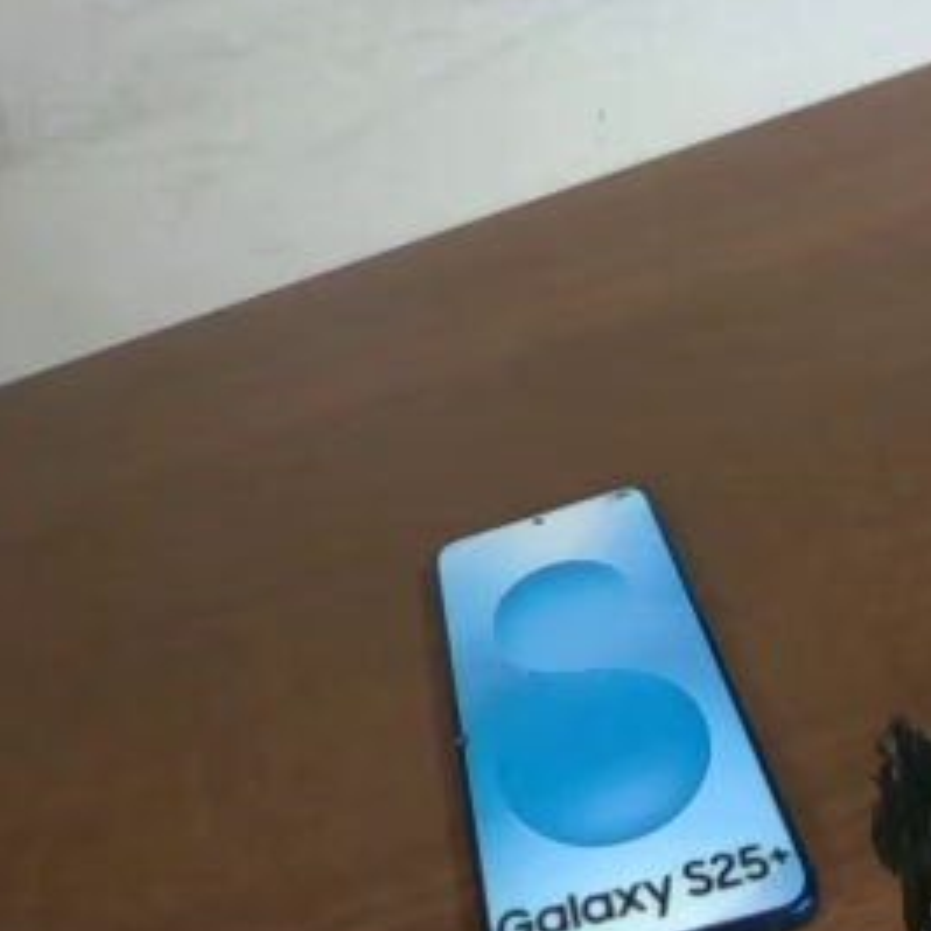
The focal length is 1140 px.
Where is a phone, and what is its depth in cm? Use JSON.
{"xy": [642, 862], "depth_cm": 26.7}
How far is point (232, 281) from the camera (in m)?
0.633
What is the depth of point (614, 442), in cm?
41.7
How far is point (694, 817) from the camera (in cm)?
27.3
